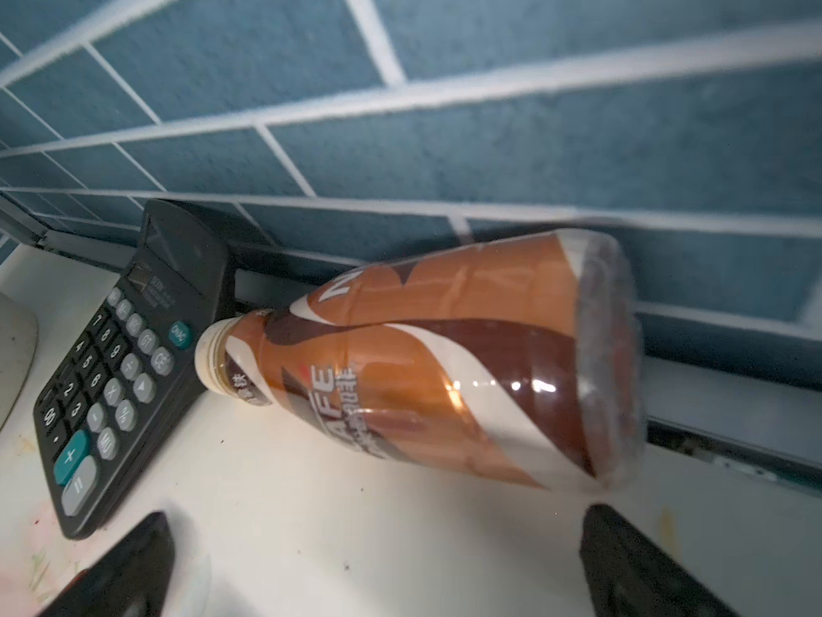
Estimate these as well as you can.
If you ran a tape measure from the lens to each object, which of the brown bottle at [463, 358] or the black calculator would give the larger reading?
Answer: The black calculator.
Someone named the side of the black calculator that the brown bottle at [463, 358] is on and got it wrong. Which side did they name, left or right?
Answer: Left.
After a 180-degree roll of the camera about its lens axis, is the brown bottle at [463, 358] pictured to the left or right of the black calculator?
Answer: Left.
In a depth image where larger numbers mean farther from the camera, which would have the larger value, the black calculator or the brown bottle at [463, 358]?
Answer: The black calculator.
